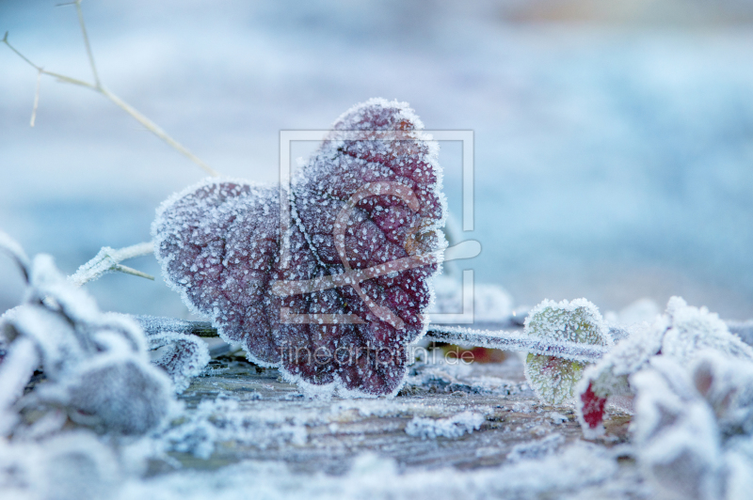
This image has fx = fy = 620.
How wide should I open the fingers to get around the small green leaf located at [562, 329]? [m]

0.014 m

From the camera, how far is the small green leaf located at [562, 329]? [m]

0.100 m

What distance separates the frozen plant stem located at [438, 335] from the camera? [m]

0.103 m

